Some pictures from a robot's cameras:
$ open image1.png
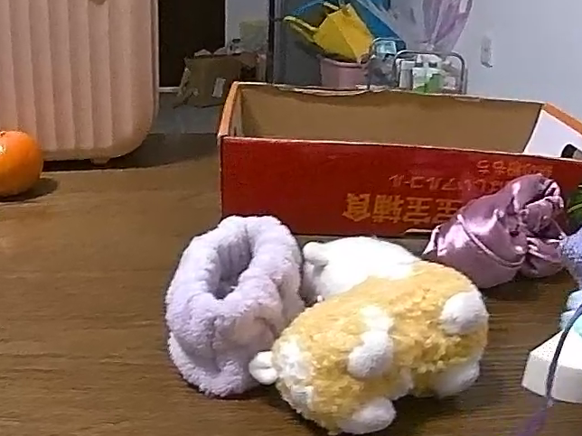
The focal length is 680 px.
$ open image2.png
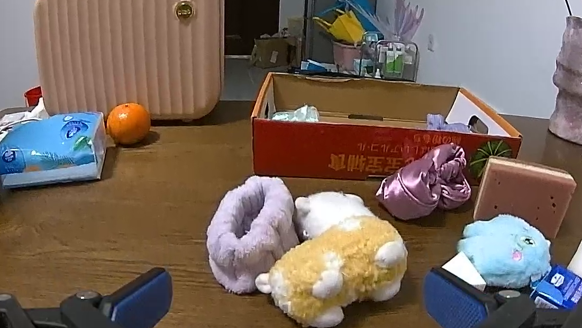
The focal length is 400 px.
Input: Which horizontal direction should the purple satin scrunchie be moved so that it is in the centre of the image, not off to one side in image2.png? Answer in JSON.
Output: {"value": "left"}
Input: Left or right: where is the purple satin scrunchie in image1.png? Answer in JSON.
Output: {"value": "right"}
